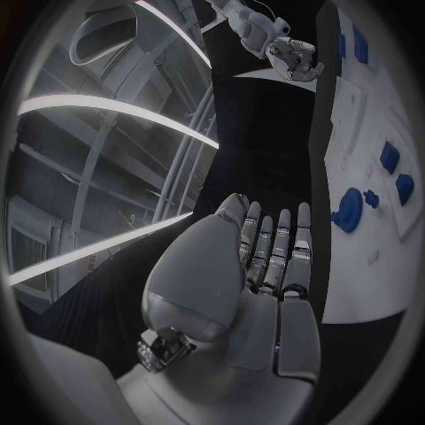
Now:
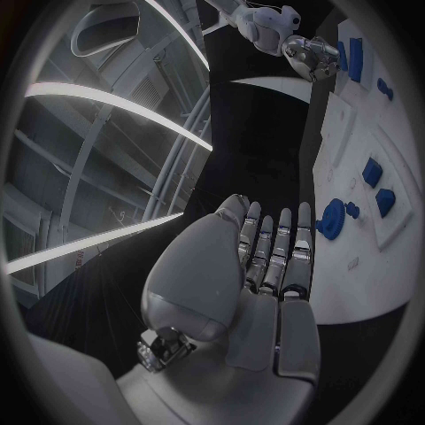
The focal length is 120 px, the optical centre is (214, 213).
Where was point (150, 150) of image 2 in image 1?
[157, 152]
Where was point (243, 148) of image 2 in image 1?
[250, 143]
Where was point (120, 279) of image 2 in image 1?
[132, 281]
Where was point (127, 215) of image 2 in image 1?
[137, 218]
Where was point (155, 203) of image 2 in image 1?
[164, 204]
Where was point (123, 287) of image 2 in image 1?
[135, 289]
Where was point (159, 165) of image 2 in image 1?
[167, 166]
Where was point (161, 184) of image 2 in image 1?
[170, 185]
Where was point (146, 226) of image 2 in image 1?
[156, 227]
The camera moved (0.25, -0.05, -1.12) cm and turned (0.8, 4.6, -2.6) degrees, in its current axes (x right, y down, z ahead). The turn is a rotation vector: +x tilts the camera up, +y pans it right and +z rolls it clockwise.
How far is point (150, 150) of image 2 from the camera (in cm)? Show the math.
Same point in image 1: (157, 152)
Lens distortion: too large to triangulate
Estimated depth ≈ 217.3 cm
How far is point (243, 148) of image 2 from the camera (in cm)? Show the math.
Same point in image 1: (250, 143)
Lens distortion: too large to triangulate
Estimated depth ≈ 156.4 cm
